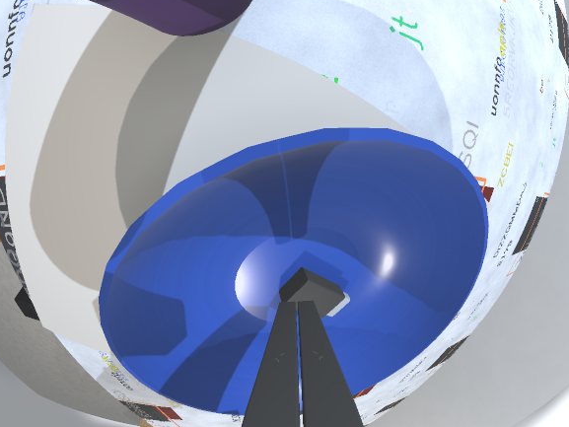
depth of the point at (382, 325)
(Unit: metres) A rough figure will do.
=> That's 0.16 m.
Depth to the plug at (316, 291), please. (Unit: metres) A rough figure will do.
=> Its depth is about 0.13 m.
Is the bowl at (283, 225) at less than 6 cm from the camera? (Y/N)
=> N
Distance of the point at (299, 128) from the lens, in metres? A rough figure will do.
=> The camera is 0.10 m from the point at (299, 128).
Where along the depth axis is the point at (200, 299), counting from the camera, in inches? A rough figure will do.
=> Close to 5 in.
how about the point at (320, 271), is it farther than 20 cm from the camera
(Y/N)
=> N
